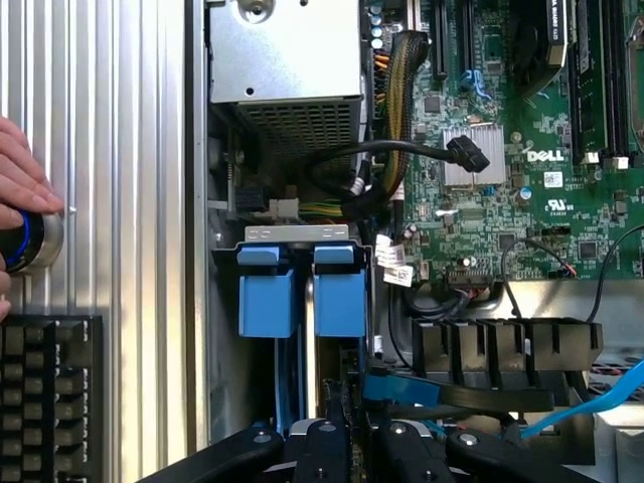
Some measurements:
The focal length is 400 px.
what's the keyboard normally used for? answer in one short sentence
it's used for typing text and commands into a computer.
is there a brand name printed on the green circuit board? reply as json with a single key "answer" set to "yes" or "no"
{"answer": "yes"}
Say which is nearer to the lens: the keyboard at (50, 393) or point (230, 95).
point (230, 95)
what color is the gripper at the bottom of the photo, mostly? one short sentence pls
the gripper is mostly black.
